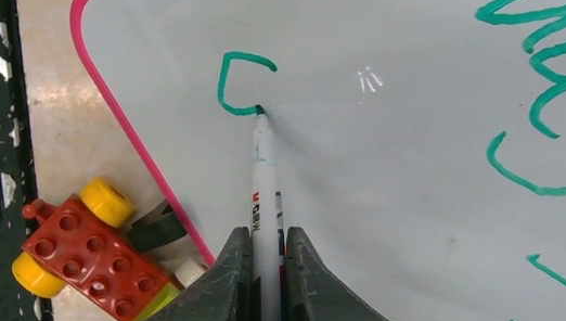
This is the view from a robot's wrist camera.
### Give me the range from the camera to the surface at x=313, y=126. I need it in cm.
17.8 cm.

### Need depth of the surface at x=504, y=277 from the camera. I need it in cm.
16.7 cm.

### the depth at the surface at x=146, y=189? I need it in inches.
10.1 in.

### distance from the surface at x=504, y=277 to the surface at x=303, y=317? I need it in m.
0.119 m.

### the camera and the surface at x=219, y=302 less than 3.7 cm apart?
No.

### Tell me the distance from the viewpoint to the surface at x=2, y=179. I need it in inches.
9.4 in.

